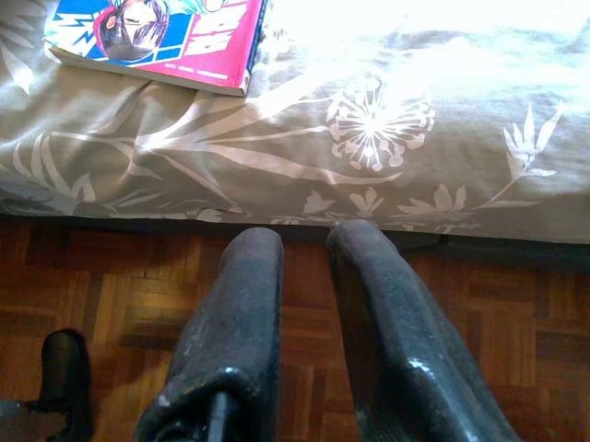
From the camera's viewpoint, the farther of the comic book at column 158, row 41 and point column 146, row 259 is point column 146, row 259.
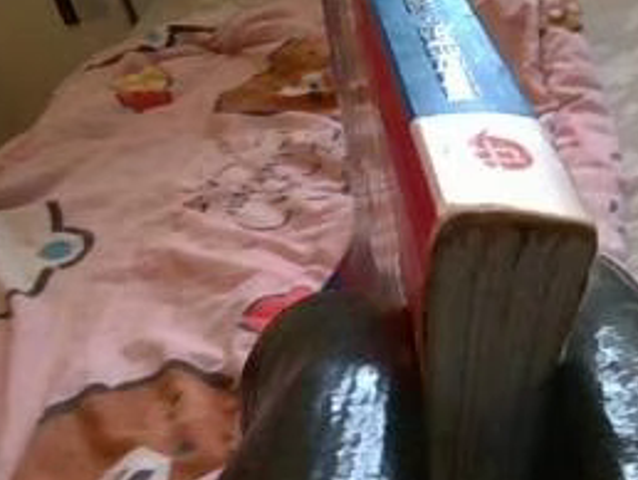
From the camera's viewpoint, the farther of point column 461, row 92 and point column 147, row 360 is point column 147, row 360.
